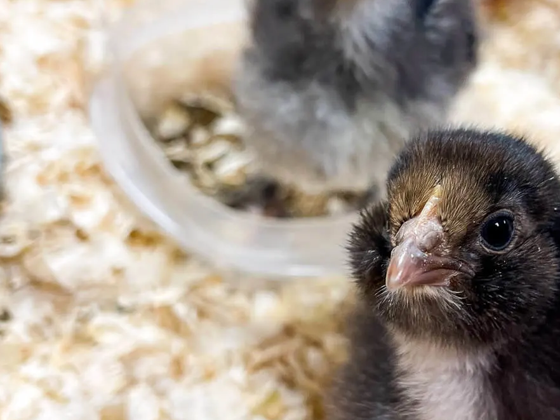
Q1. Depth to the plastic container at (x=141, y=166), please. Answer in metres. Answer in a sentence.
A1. I'd say 0.365 m.

